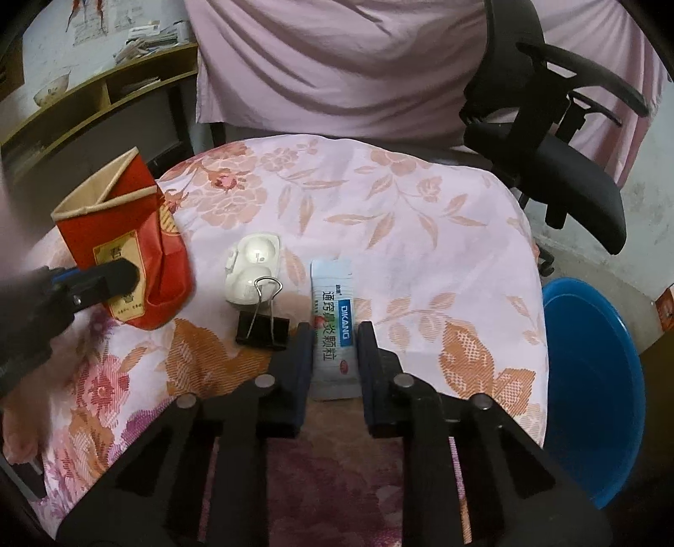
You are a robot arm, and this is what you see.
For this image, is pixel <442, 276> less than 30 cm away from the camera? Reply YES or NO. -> YES.
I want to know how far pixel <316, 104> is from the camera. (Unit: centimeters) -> 80.7 cm.
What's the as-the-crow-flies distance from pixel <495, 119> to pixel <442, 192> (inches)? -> 29.1 in.
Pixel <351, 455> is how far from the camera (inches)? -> 3.1 in.
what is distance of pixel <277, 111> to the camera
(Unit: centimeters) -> 85.5 cm.
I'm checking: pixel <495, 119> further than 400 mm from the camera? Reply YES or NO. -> YES.
